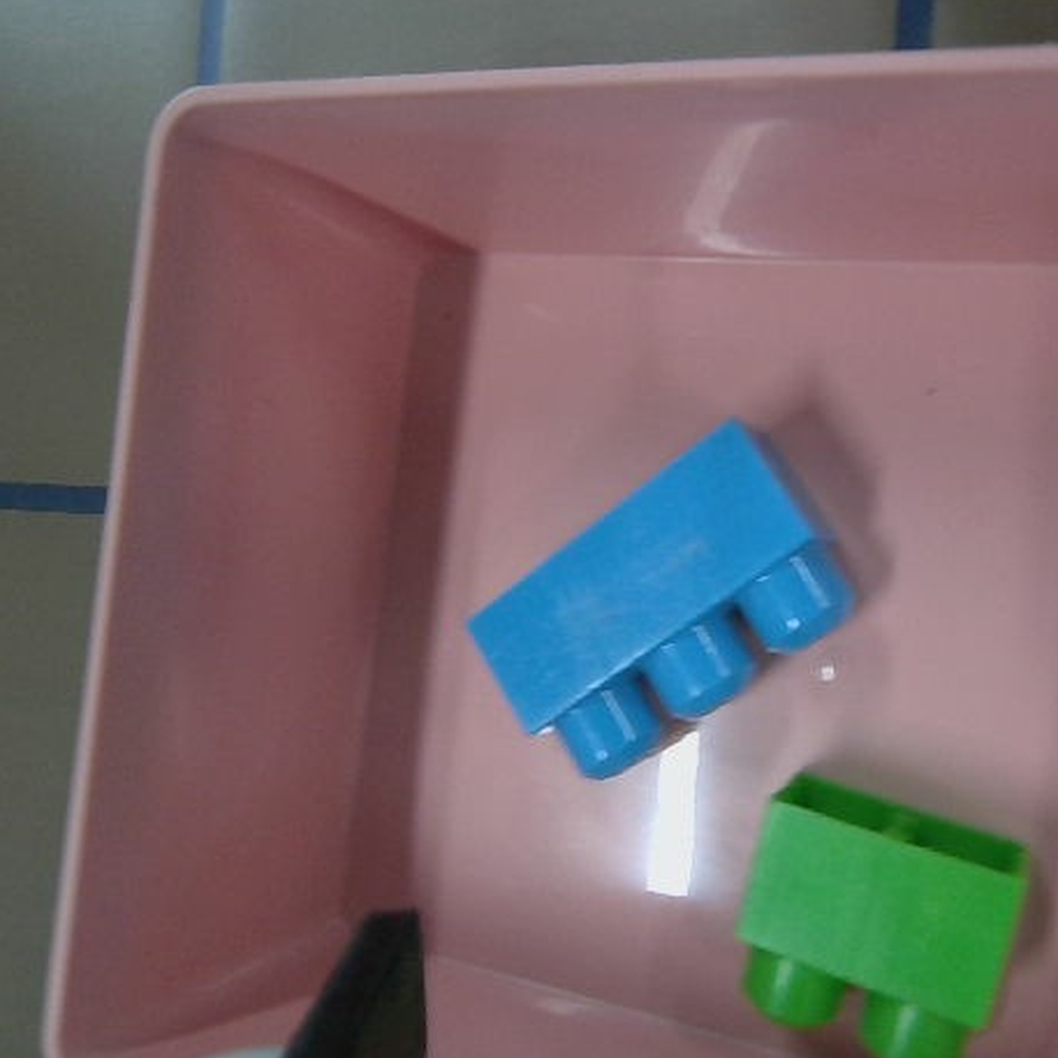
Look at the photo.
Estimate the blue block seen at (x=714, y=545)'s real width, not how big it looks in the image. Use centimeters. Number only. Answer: 5.8
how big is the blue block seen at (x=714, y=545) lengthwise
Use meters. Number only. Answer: 0.097
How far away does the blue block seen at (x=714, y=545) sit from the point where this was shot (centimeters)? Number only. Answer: 27.5
